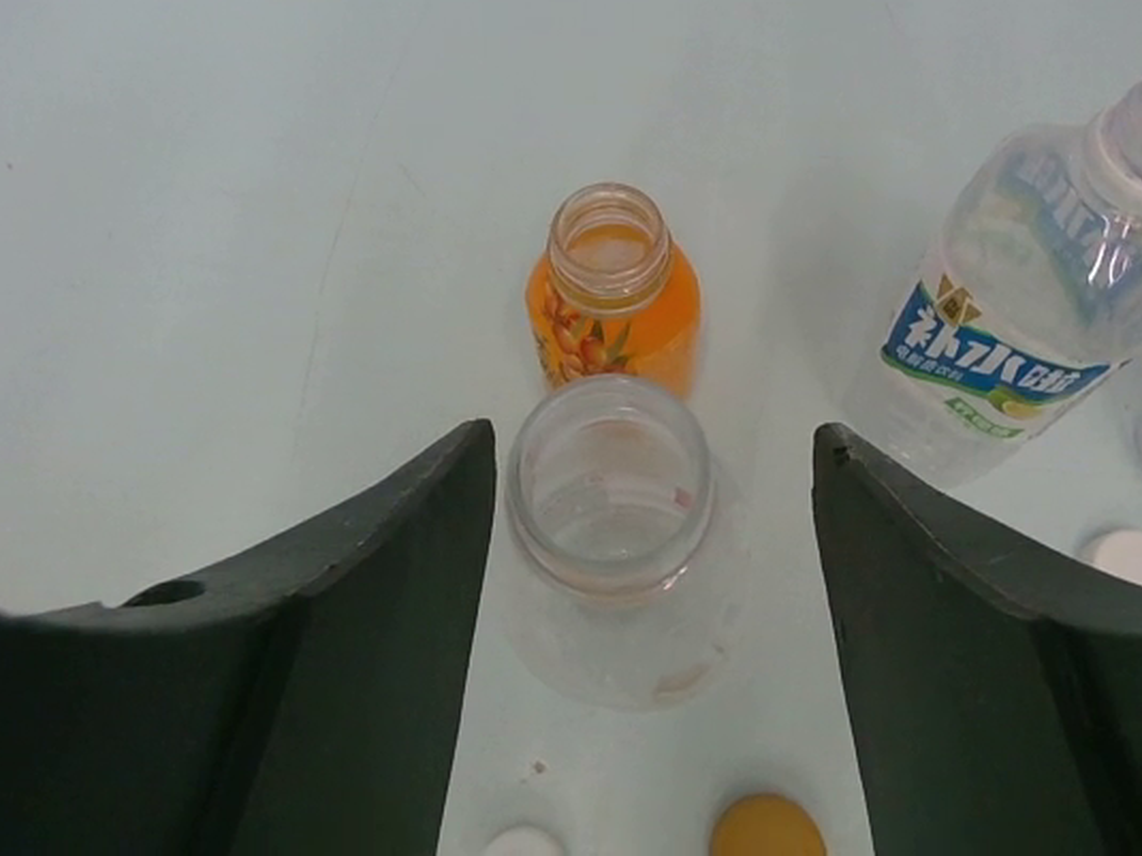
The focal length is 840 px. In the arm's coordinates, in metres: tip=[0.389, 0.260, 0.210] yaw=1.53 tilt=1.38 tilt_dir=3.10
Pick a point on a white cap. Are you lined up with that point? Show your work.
White cap: at (1140, 558)
Where the gripper would land if lowered vertically: (667, 632)
Offset right in the picture ≈ 0.185 m
Offset up in the picture ≈ 0.026 m
Picture right, in the arm's axes = (cos(yaw), sin(yaw)) = (cos(1.53), sin(1.53)) = (0.041, 0.999)
Picture up, in the arm's axes = (-sin(yaw), cos(yaw)) = (-0.999, 0.041)
Move = offset right · picture right + offset up · picture up = 0.185 · (0.041, 0.999) + 0.026 · (-0.999, 0.041) = (-0.018, 0.186) m
Target = tip + move = (0.389, 0.260) + (-0.018, 0.186) = (0.371, 0.446) m
Length of the move = √((-0.018)² + 0.186²) = 0.187 m
Lined up (within 0.02 m)? 0.187 ≥ 0.02, so no
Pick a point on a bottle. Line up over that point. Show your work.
Bottle: at (1059, 263)
Where the gripper would land if lowered vertically: (667, 632)
Offset right in the picture ≈ 0.103 m
Offset up in the picture ≈ 0.064 m
Picture right, in the arm's axes = (cos(yaw), sin(yaw)) = (cos(1.53), sin(1.53)) = (0.041, 0.999)
Picture up, in the arm's axes = (-sin(yaw), cos(yaw)) = (-0.999, 0.041)
Move = offset right · picture right + offset up · picture up = 0.103 · (0.041, 0.999) + 0.064 · (-0.999, 0.041) = (-0.060, 0.106) m
Target = tip + move = (0.389, 0.260) + (-0.060, 0.106) = (0.329, 0.366) m
Length of the move = √((-0.060)² + 0.106²) = 0.122 m
Lined up before moving (within 0.02 m)? 0.122 ≥ 0.02, so no
